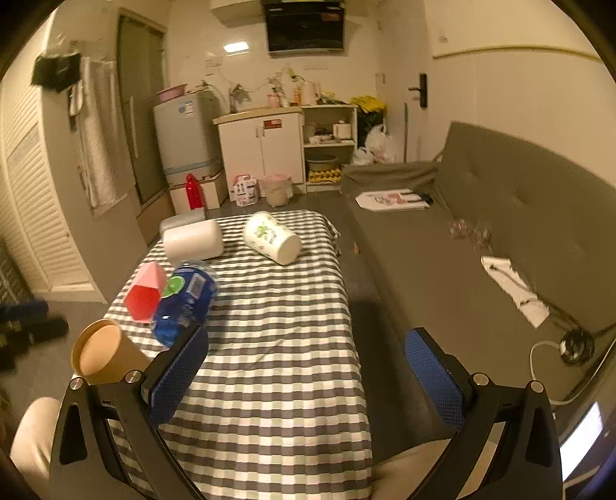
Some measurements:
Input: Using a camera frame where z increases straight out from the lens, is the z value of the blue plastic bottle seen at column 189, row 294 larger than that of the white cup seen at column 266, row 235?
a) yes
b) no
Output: b
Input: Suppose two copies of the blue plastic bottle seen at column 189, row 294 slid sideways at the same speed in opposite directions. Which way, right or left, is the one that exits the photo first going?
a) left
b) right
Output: a
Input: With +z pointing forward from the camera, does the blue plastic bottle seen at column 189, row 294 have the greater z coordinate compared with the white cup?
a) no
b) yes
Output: a
